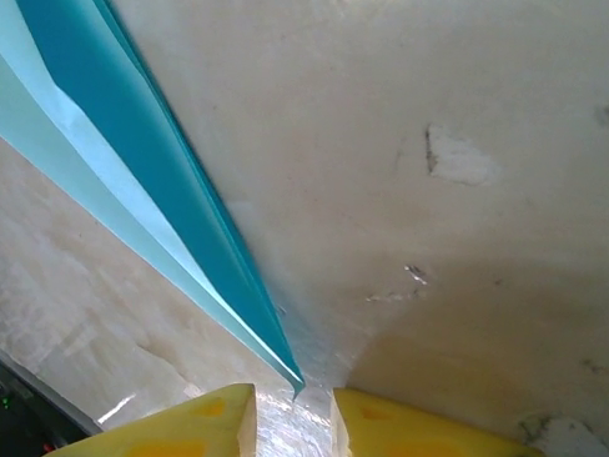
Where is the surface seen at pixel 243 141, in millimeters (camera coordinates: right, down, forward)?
(-9, -13, 75)

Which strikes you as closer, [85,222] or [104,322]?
[85,222]

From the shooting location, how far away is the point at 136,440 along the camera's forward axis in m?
0.070

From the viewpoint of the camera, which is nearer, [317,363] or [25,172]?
[317,363]

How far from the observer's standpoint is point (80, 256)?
5.88 inches

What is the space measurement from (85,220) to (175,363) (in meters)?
0.048

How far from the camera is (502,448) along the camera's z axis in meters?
0.067

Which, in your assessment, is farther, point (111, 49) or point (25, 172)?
point (25, 172)

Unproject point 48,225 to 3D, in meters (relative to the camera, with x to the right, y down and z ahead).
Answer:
(-0.083, -0.001, 0.155)

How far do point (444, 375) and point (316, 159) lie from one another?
36mm

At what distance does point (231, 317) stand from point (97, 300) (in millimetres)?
83

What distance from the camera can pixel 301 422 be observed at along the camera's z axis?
0.108 metres

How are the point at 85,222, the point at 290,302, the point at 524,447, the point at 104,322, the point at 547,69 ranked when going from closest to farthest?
the point at 547,69
the point at 524,447
the point at 290,302
the point at 85,222
the point at 104,322

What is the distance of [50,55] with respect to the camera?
84 mm

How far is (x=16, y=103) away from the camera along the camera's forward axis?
0.122 metres

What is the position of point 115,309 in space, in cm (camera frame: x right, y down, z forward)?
(-5.9, 2.5, 15.2)

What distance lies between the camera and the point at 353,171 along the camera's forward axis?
0.211 feet

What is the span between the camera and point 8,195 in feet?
0.554

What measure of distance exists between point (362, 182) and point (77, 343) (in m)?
0.183

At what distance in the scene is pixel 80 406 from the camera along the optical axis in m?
0.272

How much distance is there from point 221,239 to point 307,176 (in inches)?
0.98

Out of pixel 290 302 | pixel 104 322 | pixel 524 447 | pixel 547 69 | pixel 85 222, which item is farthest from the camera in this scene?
pixel 104 322

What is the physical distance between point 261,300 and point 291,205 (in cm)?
2.3
